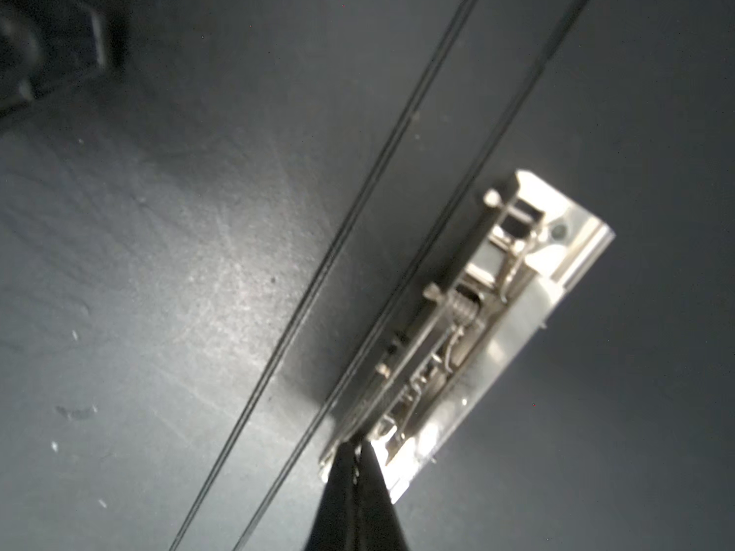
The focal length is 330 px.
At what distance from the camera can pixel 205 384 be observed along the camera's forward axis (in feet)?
0.319

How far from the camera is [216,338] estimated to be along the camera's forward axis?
9.3cm

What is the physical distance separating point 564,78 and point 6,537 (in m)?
0.224

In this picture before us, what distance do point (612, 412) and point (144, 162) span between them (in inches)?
5.56

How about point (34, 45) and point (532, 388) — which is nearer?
point (34, 45)

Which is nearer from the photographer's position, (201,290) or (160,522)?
(201,290)

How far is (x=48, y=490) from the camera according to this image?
111 millimetres

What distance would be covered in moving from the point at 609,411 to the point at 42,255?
163mm

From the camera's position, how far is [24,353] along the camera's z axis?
9.5 cm

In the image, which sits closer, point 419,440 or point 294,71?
point 294,71

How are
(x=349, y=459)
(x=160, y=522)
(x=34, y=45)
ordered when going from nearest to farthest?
(x=34, y=45), (x=349, y=459), (x=160, y=522)

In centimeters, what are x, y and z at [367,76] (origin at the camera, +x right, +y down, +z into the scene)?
(0.0, -4.1, 7.3)

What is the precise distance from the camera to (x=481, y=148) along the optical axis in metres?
0.077

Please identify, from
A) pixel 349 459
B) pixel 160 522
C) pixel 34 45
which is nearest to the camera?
pixel 34 45

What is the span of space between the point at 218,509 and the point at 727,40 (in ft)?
0.587

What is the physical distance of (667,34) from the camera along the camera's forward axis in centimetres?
7.1

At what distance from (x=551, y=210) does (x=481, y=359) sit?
39mm

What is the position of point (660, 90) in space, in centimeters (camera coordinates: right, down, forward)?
(6.4, -3.8, 7.4)

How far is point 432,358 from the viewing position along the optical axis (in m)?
0.090

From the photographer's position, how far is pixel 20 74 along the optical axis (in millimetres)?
59

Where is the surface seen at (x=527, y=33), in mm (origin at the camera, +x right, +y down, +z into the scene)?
(34, -48, 71)

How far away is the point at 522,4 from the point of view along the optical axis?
0.226ft

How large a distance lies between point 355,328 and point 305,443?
0.041 meters
